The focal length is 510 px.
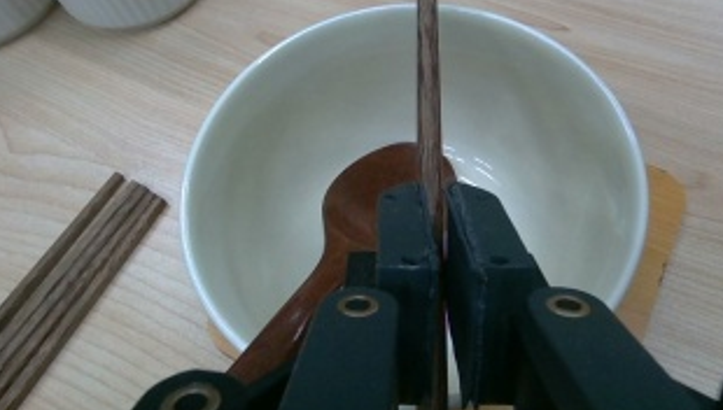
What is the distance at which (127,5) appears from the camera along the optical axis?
255 mm

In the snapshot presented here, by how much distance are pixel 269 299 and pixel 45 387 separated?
106mm

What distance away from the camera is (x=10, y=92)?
264 millimetres

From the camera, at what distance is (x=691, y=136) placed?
0.20 m

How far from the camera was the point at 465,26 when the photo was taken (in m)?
0.16

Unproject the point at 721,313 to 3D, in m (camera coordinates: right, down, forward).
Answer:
(0.125, 0.038, 0.169)

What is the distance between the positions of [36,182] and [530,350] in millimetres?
240

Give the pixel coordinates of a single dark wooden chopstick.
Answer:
[427, 54]

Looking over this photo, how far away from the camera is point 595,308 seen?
0.07m

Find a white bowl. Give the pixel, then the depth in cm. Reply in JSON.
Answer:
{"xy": [248, 112], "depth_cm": 15.7}

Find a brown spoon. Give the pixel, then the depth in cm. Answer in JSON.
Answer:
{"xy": [364, 187], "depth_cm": 17.0}

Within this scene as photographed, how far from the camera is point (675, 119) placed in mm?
205

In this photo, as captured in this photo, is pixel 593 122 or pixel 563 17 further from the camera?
pixel 563 17

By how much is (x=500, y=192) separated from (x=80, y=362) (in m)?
0.17

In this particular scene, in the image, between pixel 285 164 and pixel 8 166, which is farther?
pixel 8 166

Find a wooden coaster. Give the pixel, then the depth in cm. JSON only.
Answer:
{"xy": [663, 217], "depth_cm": 18.3}

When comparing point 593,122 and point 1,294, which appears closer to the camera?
point 593,122

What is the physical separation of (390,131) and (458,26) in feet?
0.16

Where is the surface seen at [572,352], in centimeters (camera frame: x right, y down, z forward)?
(2.5, 1.8, 6.0)

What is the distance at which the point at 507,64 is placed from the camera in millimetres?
157

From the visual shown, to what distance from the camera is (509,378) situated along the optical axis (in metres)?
0.08
